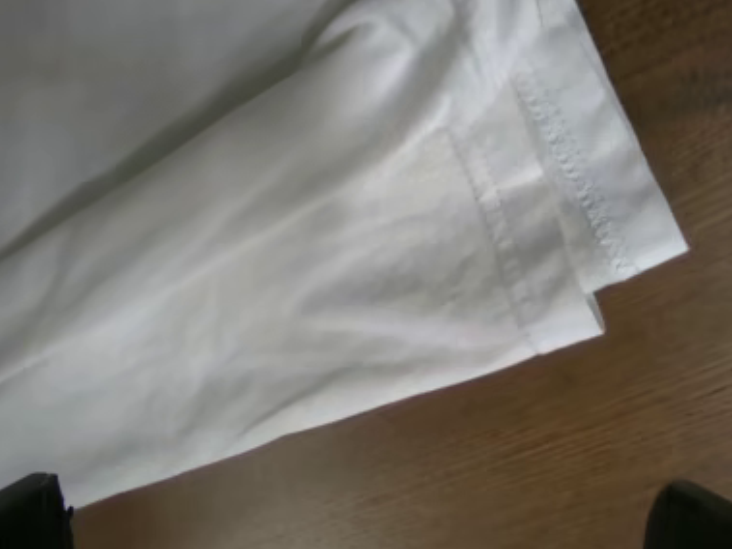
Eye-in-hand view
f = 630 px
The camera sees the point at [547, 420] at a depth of 20 centimetres.
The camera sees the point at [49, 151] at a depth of 22 centimetres.
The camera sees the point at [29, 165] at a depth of 22 centimetres.
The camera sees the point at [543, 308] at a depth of 19 centimetres.
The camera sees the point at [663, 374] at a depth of 19 centimetres.
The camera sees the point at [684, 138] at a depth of 17 centimetres.
